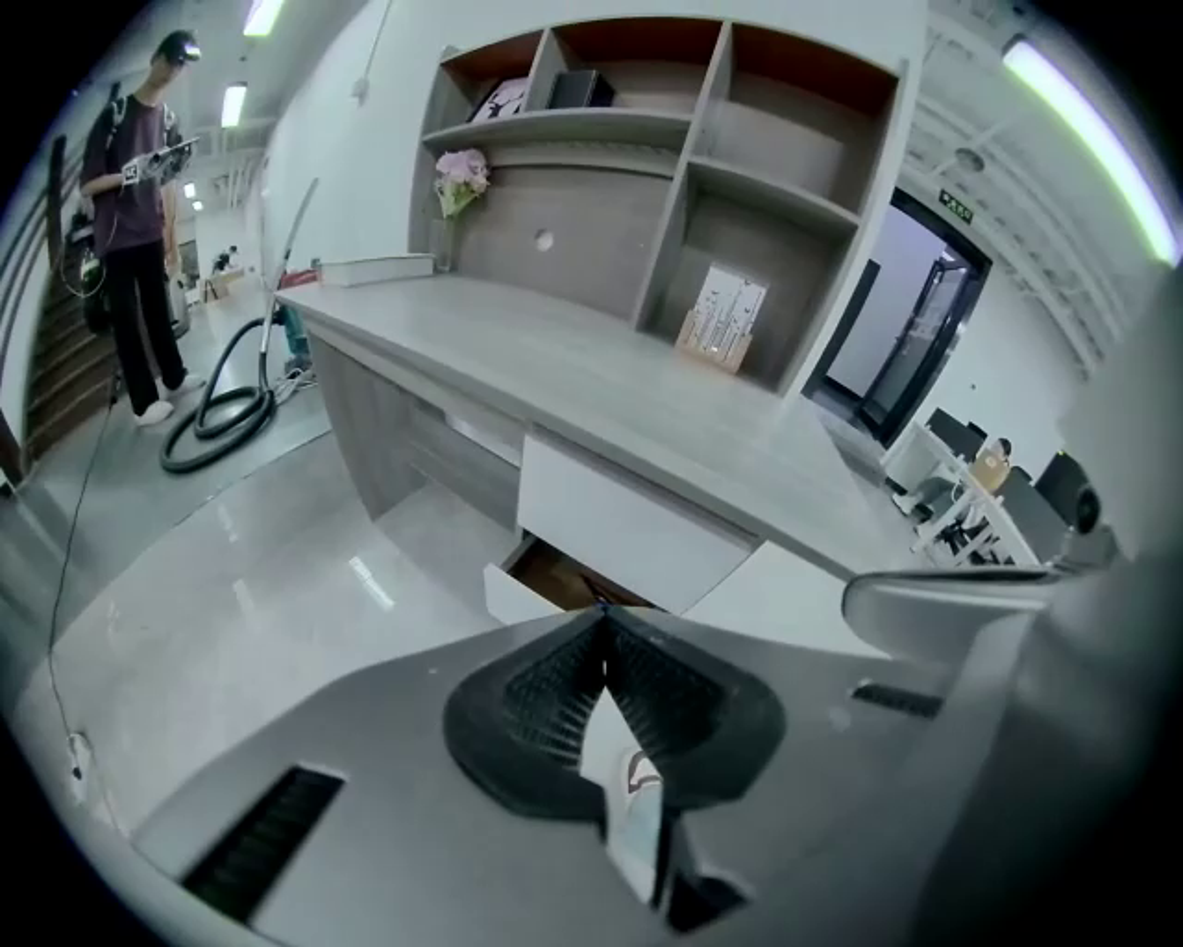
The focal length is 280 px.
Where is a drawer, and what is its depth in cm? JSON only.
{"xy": [631, 531], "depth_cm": 22.7}
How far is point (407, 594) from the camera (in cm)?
66.9
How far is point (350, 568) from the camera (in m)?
0.66
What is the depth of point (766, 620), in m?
0.68
